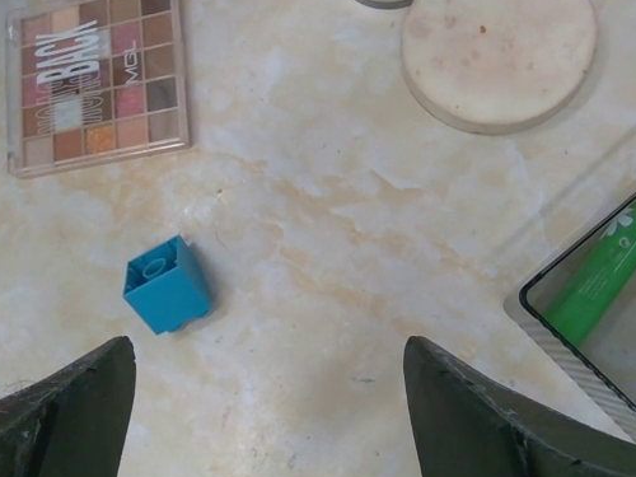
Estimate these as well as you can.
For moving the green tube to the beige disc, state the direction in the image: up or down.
up
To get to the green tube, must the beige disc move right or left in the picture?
right
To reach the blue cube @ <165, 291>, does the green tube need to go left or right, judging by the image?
left
